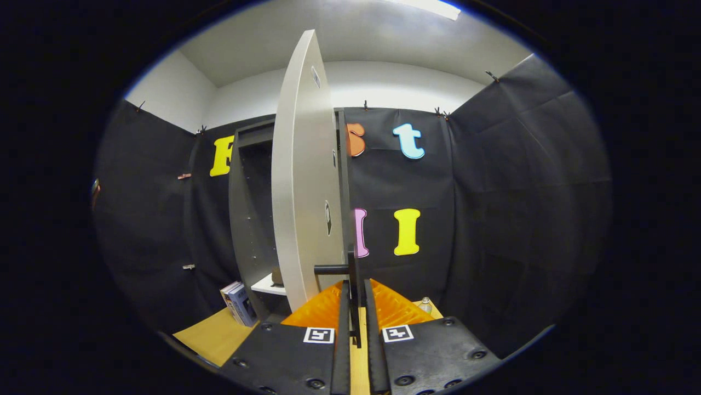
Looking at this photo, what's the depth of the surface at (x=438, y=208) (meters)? 1.096 m
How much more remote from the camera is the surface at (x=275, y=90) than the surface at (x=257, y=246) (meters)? 0.452 m
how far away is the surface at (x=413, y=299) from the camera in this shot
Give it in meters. 1.052 m
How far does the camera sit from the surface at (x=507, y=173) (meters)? 0.669 m
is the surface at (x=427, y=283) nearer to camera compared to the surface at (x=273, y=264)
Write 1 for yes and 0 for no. 0
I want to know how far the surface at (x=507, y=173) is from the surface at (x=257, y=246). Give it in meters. 1.262 m
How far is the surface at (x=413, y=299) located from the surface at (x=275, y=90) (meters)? 2.147 m
